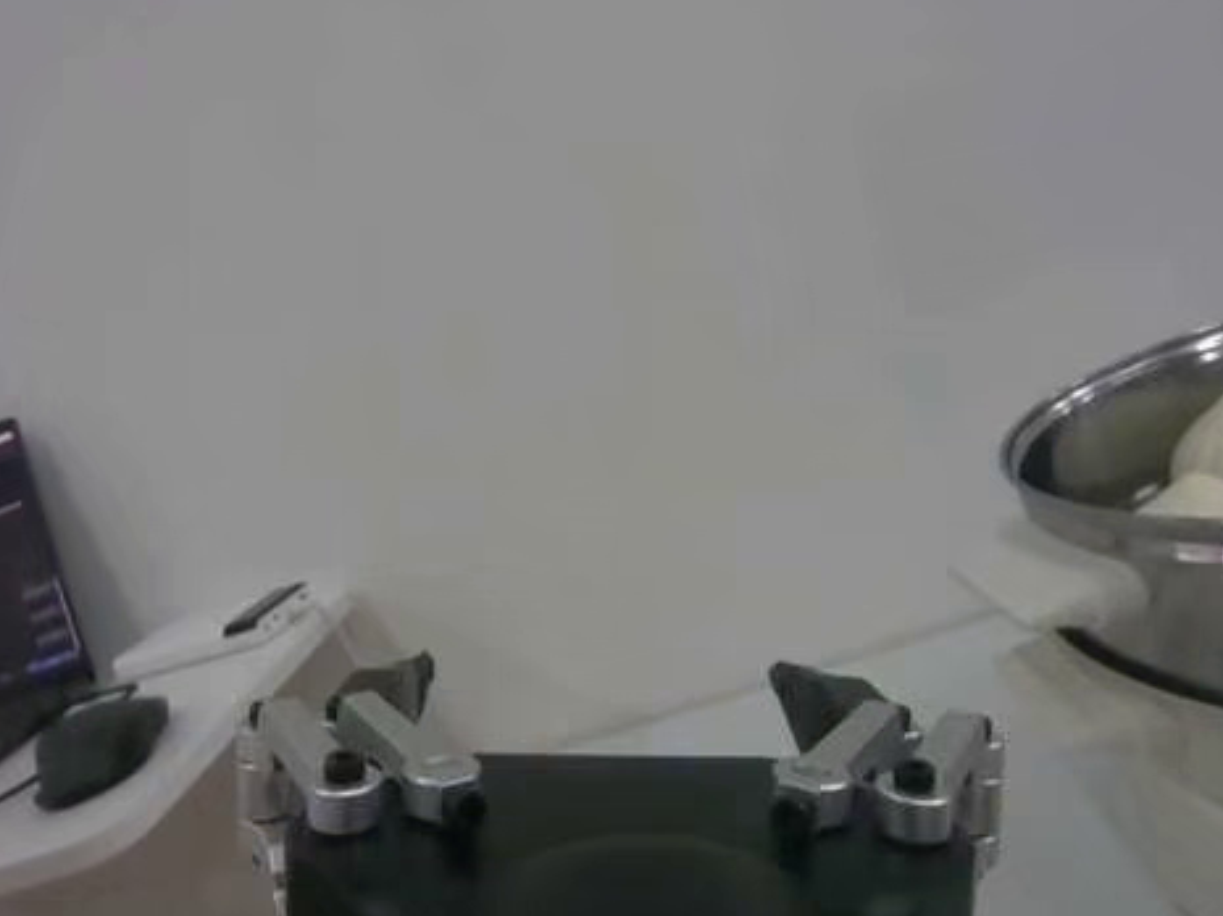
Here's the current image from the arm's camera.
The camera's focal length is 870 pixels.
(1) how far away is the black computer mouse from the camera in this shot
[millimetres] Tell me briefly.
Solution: In this image, the depth of the black computer mouse is roughly 516 millimeters.
